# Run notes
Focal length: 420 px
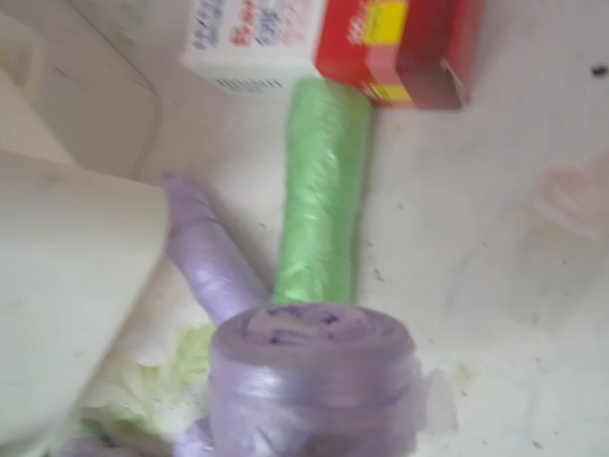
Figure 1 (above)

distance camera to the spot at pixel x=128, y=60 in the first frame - 0.313 m
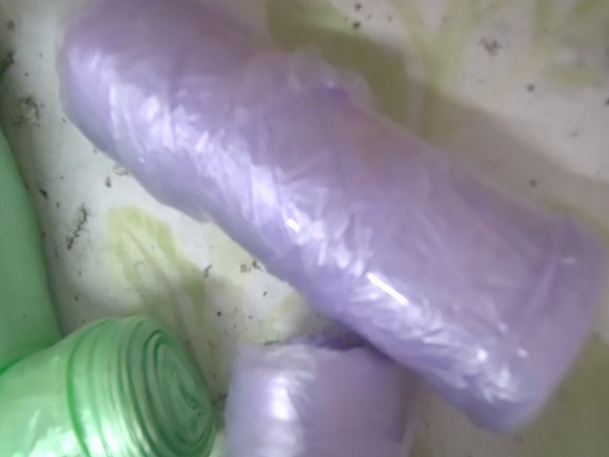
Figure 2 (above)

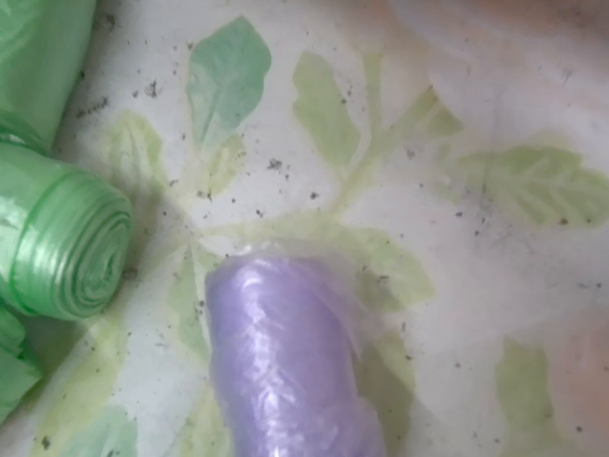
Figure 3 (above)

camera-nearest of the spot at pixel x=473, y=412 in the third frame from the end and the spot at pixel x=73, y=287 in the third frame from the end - the spot at pixel x=73, y=287 in the third frame from the end
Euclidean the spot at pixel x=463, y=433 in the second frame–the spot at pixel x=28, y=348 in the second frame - 0.104 m
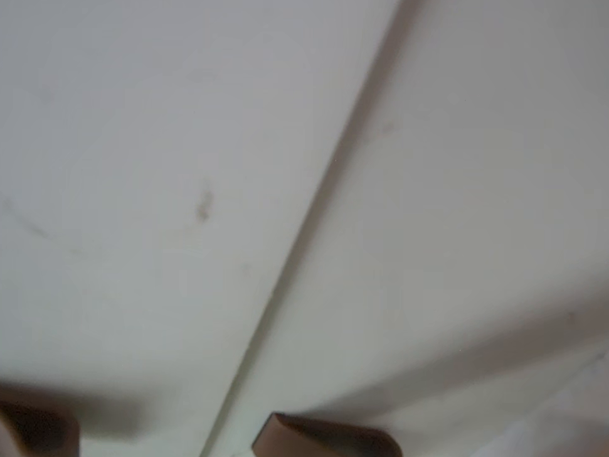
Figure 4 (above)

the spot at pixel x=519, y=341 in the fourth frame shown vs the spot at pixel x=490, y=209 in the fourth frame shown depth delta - 0.023 m
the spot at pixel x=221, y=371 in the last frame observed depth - 0.085 m
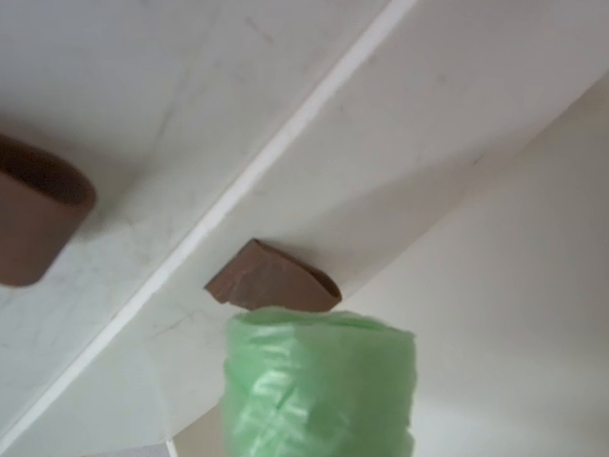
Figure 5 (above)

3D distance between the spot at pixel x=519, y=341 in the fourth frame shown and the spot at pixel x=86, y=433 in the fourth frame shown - 0.100 m
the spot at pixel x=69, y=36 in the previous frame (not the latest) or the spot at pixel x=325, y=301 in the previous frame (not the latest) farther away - the spot at pixel x=325, y=301 in the previous frame (not the latest)
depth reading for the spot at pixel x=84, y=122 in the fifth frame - 0.071 m
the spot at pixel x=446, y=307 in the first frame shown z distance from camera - 0.195 m
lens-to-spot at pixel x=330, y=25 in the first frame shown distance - 0.188 m
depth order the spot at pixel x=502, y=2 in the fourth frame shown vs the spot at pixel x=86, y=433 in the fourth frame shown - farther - the spot at pixel x=86, y=433 in the fourth frame shown
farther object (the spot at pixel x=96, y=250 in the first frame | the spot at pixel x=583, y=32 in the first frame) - the spot at pixel x=583, y=32 in the first frame
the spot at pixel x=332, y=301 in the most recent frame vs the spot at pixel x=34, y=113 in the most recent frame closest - the spot at pixel x=34, y=113 in the most recent frame
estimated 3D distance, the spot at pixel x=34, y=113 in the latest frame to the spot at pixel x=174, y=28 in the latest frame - 0.024 m
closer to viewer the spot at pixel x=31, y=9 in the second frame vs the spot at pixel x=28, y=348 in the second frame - the spot at pixel x=28, y=348 in the second frame
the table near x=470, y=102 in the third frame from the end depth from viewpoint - 0.149 m
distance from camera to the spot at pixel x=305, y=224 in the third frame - 0.135 m
